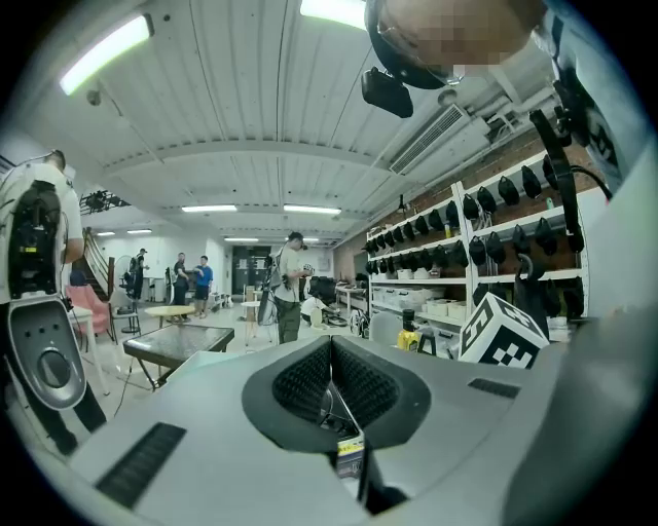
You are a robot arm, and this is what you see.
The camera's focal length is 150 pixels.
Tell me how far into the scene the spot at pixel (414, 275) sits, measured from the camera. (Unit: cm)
Estimated at 203.9 centimeters.

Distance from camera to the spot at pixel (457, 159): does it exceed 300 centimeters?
nope

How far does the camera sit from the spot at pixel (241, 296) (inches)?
Approximately 205.9 inches.

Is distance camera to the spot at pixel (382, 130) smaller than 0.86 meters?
nope

